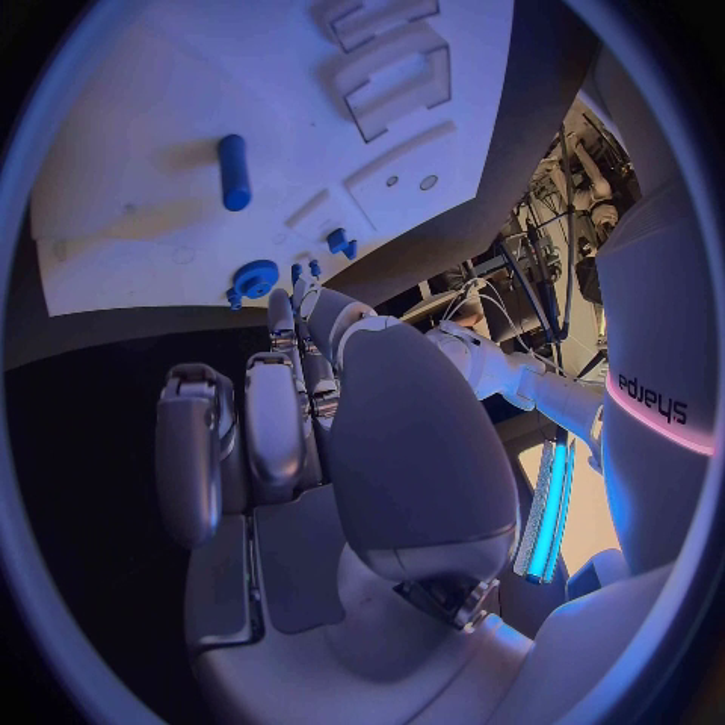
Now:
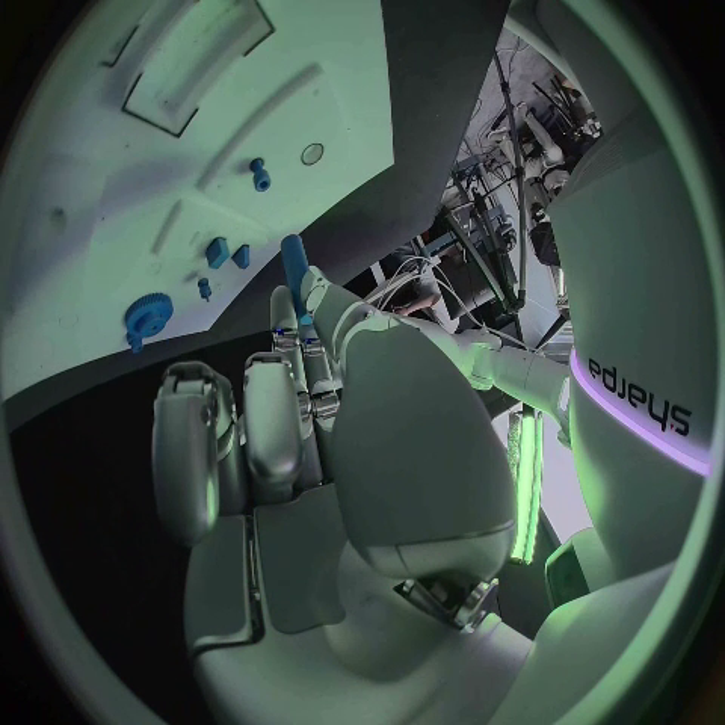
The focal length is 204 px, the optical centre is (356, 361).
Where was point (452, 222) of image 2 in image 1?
[506, 249]
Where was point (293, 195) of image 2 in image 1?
[403, 210]
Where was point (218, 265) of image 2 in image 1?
[336, 250]
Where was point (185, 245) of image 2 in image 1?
[314, 227]
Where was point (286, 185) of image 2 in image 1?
[402, 201]
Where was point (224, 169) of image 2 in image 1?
[370, 178]
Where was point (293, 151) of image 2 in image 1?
[418, 178]
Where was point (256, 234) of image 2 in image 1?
[365, 234]
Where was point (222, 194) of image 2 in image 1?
[360, 195]
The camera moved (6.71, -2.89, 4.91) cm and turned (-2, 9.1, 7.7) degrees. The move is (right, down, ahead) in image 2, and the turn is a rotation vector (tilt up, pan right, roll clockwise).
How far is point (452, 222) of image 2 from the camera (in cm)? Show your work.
Match in image 1: (506, 249)
Lens distortion: too large to triangulate
Depth ~ 53.2 cm
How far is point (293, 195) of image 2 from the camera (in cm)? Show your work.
Match in image 1: (403, 210)
Lens distortion: too large to triangulate
Depth ~ 18.0 cm
